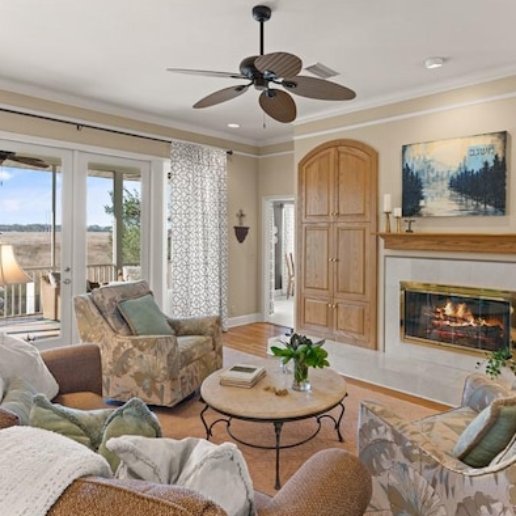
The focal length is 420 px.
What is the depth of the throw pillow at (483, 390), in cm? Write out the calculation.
Edges: (468, 375), (512, 392)
Real size ≈ 25.0 cm
Size in pixels = √((512 − 468)² + (392 − 375)²) = 47 px
Distance = focal length × real size / size in pixels = 420 × 25.0 / 47 = 223.4 cm
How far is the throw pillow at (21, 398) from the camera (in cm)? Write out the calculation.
Edges: (33, 386), (19, 424)
Real size ≈ 16.1 cm
Size in pixels = √((33 − 19)² + (424 − 386)²) = 40 px
Distance = focal length × real size / size in pixels = 420 × 16.1 / 40 = 169.1 cm
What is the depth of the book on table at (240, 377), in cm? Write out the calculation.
Edges: (221, 372), (263, 376)
Real size ≈ 26.4 cm
Size in pixels = √((263 − 221)² + (376 − 372)²) = 42 px
Distance = focal length × real size / size in pixels = 420 × 26.4 / 42 = 264.0 cm
